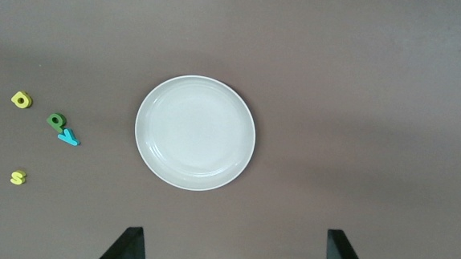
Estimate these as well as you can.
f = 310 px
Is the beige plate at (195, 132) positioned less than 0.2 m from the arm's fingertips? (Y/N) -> N
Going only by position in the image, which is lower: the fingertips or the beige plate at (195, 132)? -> the fingertips
